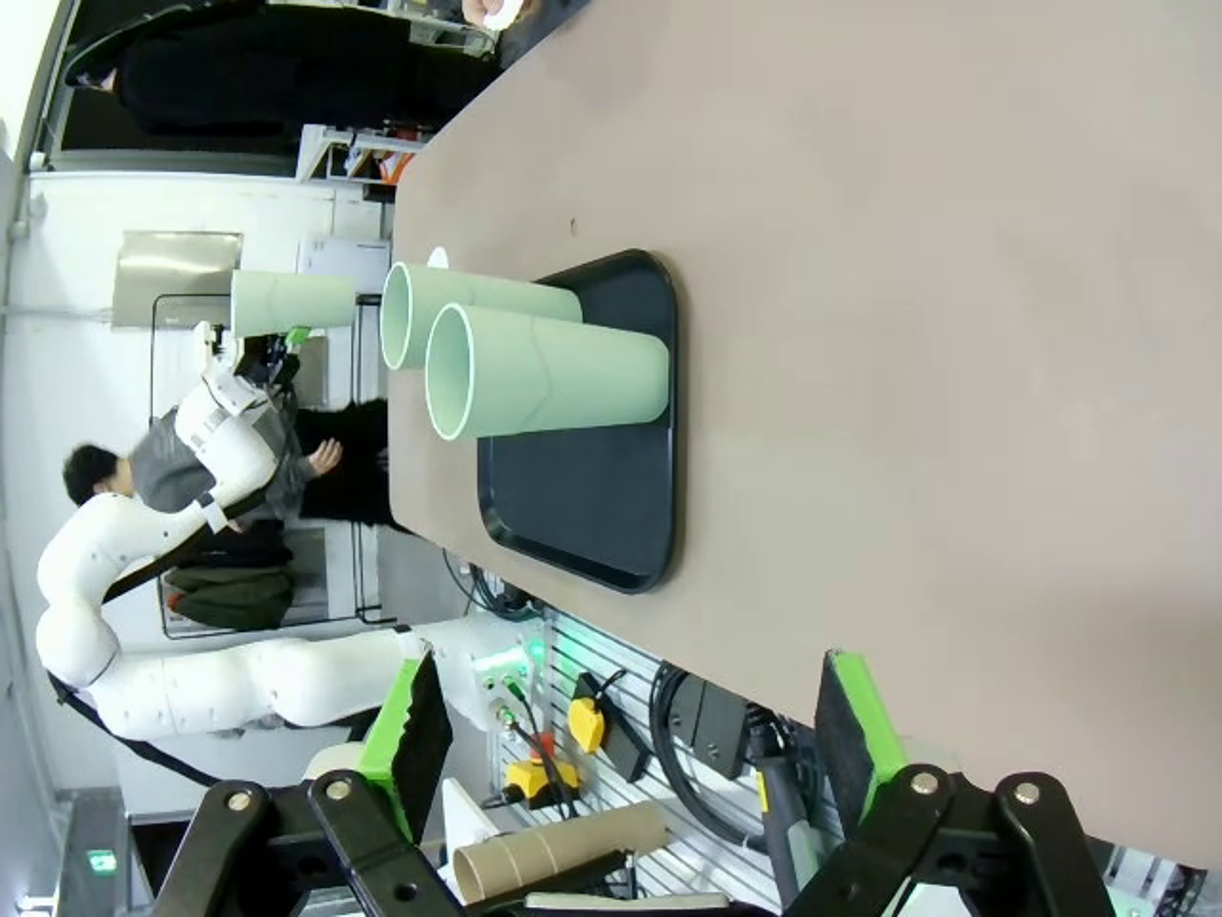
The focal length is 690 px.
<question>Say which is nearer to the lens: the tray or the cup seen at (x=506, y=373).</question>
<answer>The cup</answer>
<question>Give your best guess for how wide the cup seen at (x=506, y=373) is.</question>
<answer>Approx. 7.1 centimeters</answer>
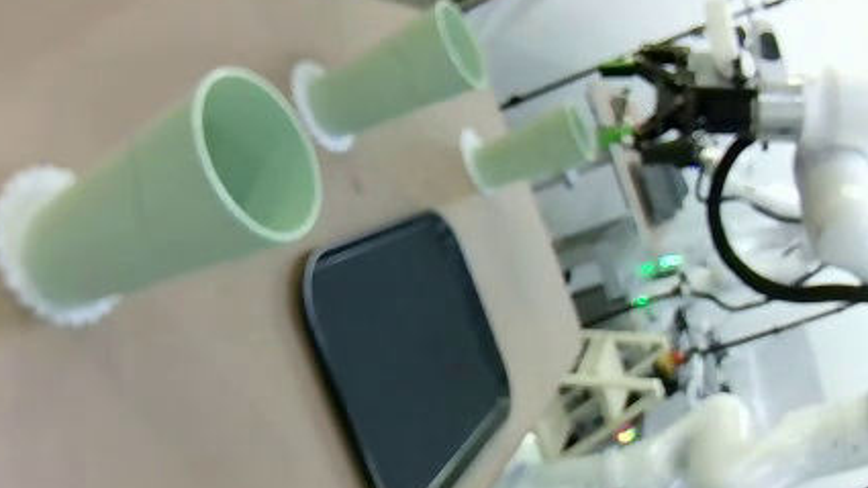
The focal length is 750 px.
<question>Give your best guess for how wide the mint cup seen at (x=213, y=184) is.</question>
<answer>Approx. 7.1 centimeters</answer>
